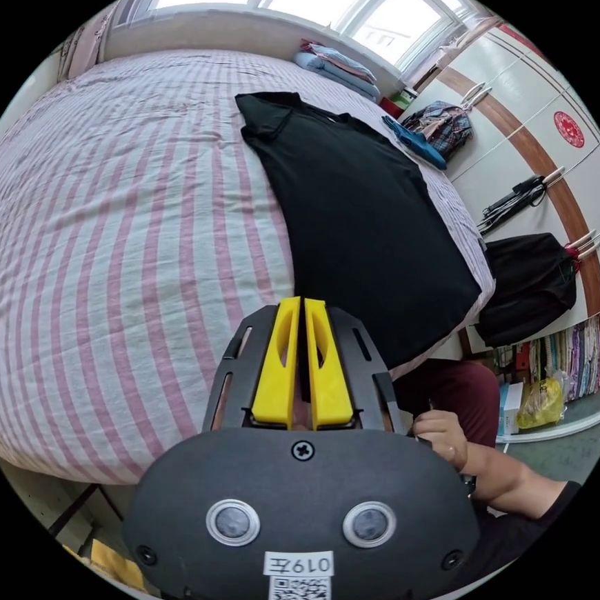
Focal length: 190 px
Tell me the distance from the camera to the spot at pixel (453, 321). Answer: approximately 14.7 inches
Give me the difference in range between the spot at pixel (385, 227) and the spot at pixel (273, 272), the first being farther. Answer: approximately 5.3 inches
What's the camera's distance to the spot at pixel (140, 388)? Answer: approximately 5.5 inches
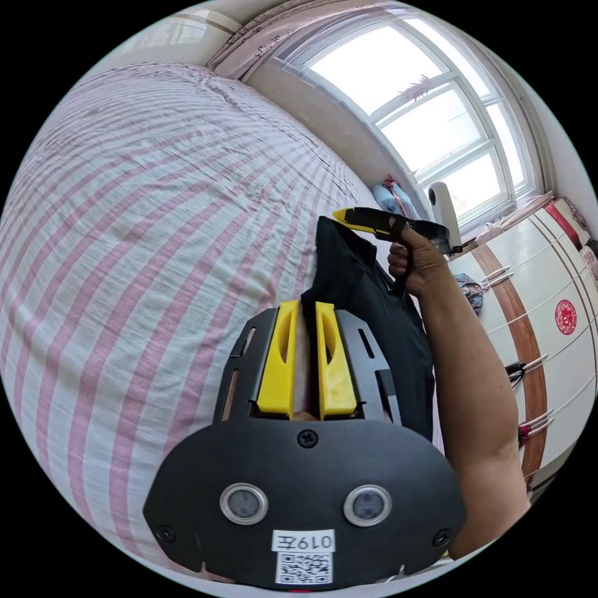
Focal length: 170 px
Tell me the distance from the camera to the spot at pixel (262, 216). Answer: approximately 11.2 inches
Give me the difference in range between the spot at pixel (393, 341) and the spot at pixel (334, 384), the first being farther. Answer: approximately 13.9 inches
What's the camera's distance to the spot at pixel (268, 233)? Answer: approximately 10.8 inches
